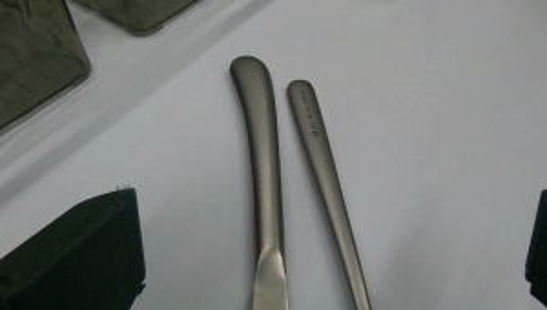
> Does the gap between the lens and the spot at pixel (104, 216) exceed 4 centimeters?
Yes.
> How far does the camera sit from the spot at pixel (298, 197)? [cm] Just the number.
15.9
> the spot at pixel (93, 161) vs the spot at pixel (108, 37), which is further away
spot at pixel (108, 37)
> The spot at pixel (225, 146) or the spot at pixel (181, 15): which one is nearer the camera?
spot at pixel (225, 146)
> Depth estimate for the spot at pixel (155, 155), please. [cm] Just the number.
17.0
> How long would a straight line from the spot at pixel (93, 161) to the spot at pixel (181, 15) be? [cm] Just the number.
10.4
> How long would a straight line from the spot at pixel (225, 146) to the spot at pixel (108, 37) be? [cm] Just the number.
9.7
